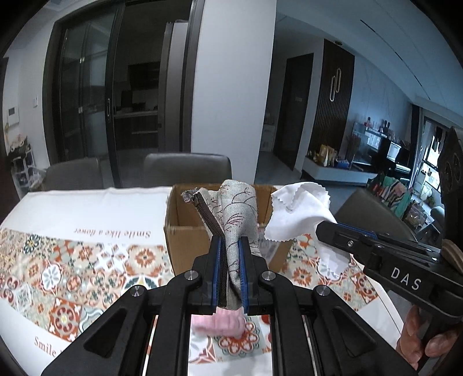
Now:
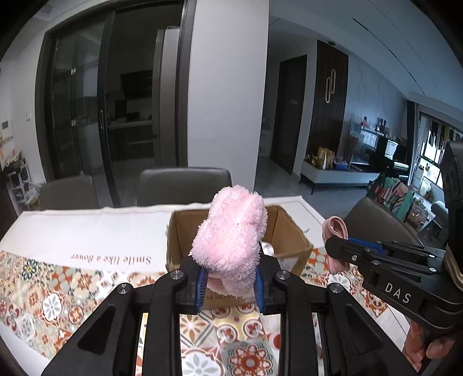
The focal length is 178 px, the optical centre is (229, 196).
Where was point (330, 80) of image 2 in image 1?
[335, 79]
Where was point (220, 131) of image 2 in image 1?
[223, 123]
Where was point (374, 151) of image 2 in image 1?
[376, 152]
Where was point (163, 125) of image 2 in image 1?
[168, 115]
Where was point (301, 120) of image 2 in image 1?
[304, 117]
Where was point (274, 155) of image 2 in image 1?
[277, 150]
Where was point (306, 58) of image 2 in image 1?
[313, 56]
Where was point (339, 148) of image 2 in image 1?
[341, 147]
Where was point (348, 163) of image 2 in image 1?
[350, 162]
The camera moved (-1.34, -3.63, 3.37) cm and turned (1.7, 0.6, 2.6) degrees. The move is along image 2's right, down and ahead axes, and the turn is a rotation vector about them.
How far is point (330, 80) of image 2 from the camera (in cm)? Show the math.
In image 1: (335, 79)
Lens distortion: too large to triangulate
Estimated depth ≈ 179.0 cm
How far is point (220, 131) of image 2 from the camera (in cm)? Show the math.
In image 1: (223, 123)
Lens distortion: too large to triangulate
Estimated depth ≈ 130.2 cm
